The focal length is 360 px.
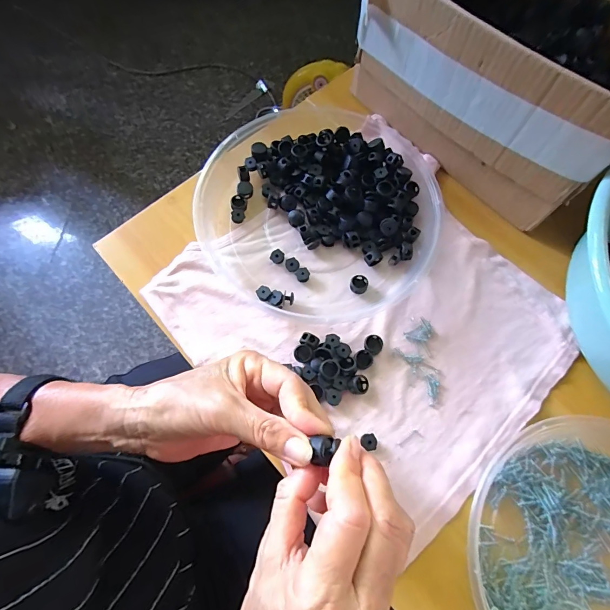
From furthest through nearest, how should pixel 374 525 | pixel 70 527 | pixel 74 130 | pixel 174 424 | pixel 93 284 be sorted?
pixel 74 130 → pixel 93 284 → pixel 70 527 → pixel 174 424 → pixel 374 525

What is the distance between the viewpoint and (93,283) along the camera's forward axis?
895mm

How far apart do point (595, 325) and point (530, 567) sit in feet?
0.694

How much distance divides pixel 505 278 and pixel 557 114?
0.147 metres

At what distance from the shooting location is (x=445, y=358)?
1.106 ft

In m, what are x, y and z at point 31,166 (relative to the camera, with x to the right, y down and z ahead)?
(-0.747, -0.378, 0.986)

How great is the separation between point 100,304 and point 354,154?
761 millimetres

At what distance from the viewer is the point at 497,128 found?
0.319 meters

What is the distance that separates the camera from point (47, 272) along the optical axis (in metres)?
0.900

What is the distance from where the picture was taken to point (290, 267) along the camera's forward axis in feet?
1.169

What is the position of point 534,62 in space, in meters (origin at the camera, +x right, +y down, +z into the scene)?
(0.167, -0.176, 0.263)

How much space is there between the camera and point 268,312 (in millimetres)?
348

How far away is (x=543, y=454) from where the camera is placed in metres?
0.312

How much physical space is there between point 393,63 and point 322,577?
423mm

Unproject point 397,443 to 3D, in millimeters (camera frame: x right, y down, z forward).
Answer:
(80, 119, 312)

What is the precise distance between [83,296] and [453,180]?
0.869 meters

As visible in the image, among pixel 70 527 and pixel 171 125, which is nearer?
pixel 70 527

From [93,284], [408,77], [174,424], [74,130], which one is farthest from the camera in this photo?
[74,130]

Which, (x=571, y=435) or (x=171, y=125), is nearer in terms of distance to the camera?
(x=571, y=435)

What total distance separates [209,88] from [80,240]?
0.599 m

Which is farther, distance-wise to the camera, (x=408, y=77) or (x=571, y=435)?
(x=408, y=77)

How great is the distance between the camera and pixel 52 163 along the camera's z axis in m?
0.990

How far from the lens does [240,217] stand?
0.372 meters
